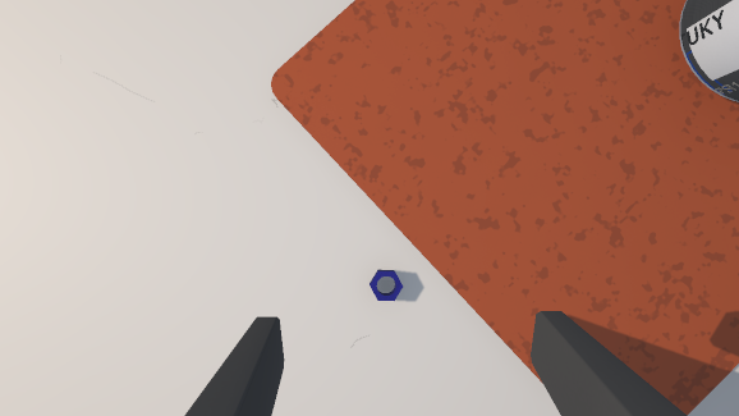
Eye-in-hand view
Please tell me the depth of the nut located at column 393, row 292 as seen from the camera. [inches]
6.6 inches
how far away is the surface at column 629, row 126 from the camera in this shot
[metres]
0.178 metres
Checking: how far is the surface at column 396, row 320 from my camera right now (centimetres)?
17.2 centimetres
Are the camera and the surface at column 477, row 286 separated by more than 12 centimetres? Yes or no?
Yes
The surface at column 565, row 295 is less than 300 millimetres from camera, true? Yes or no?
Yes
